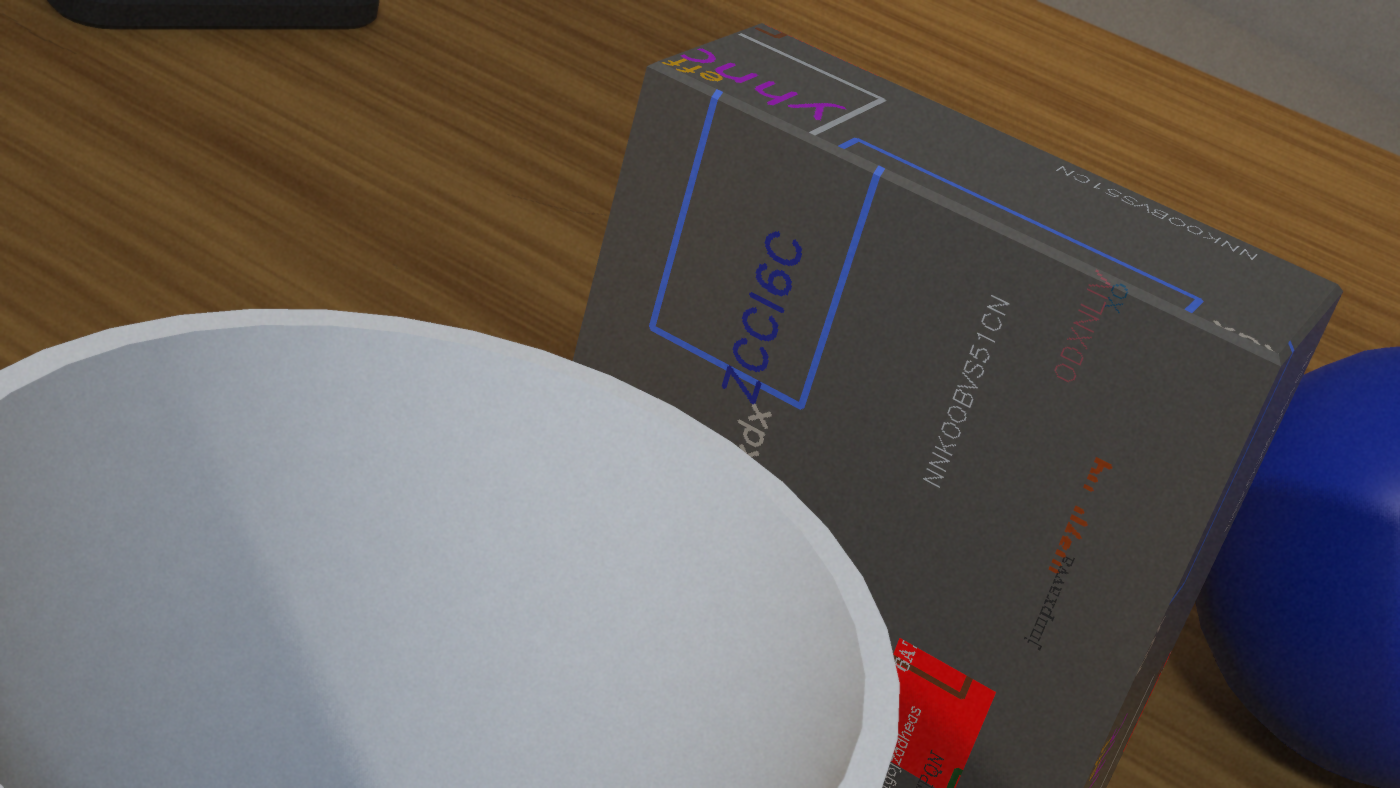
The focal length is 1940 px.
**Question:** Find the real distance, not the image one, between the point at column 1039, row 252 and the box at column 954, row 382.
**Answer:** 19 millimetres

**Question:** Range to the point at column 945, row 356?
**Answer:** 217 millimetres

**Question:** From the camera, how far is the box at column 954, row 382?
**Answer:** 218 millimetres

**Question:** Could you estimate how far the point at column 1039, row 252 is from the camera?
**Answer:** 207 millimetres

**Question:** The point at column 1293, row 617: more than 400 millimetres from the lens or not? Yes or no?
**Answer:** no

